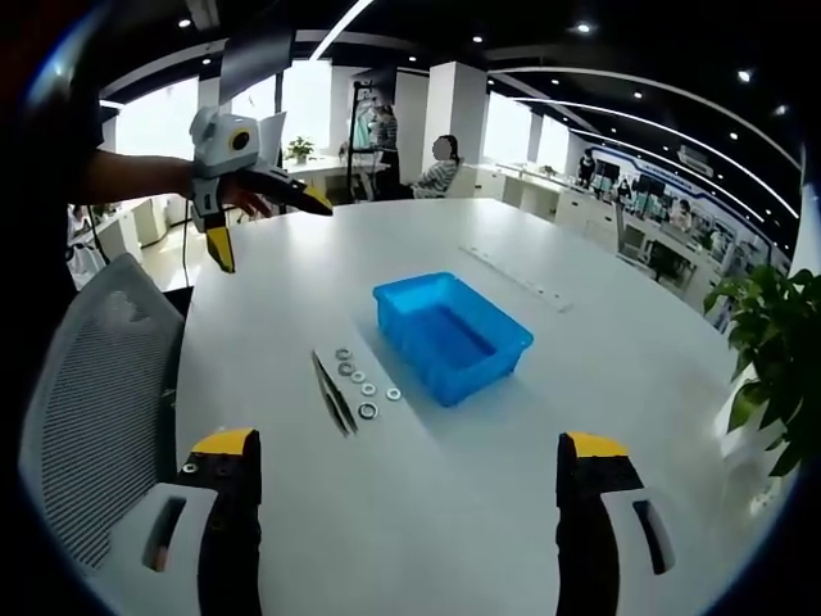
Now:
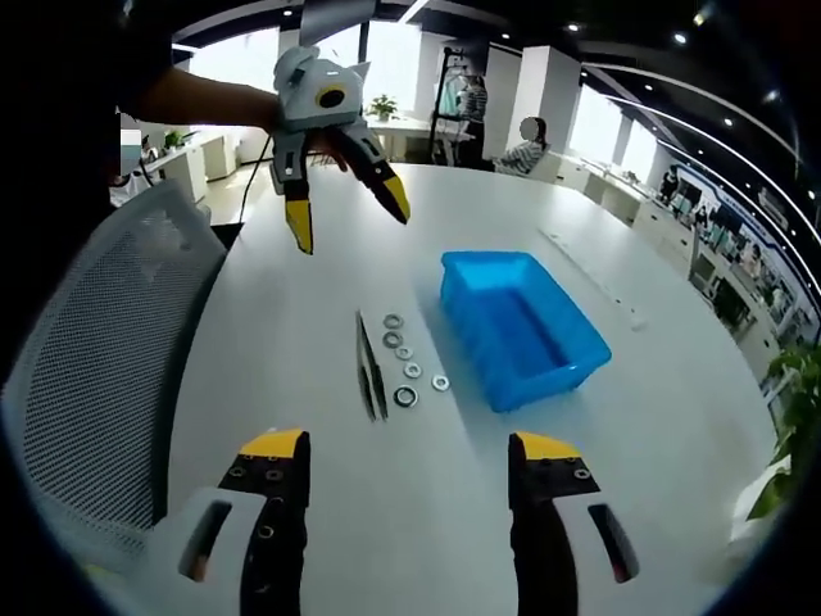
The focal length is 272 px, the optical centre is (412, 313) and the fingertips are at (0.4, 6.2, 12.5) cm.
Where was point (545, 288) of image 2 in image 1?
[467, 297]
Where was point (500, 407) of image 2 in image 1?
[447, 402]
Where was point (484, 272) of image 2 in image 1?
[412, 297]
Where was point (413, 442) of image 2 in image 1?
[381, 446]
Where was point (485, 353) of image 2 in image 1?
[425, 362]
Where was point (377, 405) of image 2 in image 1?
[346, 422]
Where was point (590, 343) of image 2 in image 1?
[513, 333]
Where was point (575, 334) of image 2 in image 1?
[499, 329]
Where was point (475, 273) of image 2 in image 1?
[404, 299]
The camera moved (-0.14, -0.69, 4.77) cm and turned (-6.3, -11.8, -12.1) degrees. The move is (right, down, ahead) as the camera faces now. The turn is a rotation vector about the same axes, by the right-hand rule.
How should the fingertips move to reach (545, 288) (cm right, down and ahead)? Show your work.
Same point in image 1: (467, 297)
Lens distortion: too large to triangulate
Estimated depth ≈ 28.2 cm
Right of the camera ≈ 15.2 cm
Down from the camera ≈ -2.9 cm
Offset = (right, down, depth) − fingertips = (15.2, -2.9, 28.2) − (0.4, 6.2, 12.5) = (14.8, -9.1, 15.7) cm
Would the fingertips close on that exact spot? no
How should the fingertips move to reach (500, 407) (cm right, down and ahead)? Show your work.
Same point in image 1: (447, 402)
Lens distortion: too large to triangulate
Estimated depth ≈ 19.9 cm
Right of the camera ≈ 7.0 cm
Down from the camera ≈ 7.4 cm
Offset = (right, down, depth) − fingertips = (7.0, 7.4, 19.9) − (0.4, 6.2, 12.5) = (6.6, 1.2, 7.4) cm
Would the fingertips close on that exact spot? no
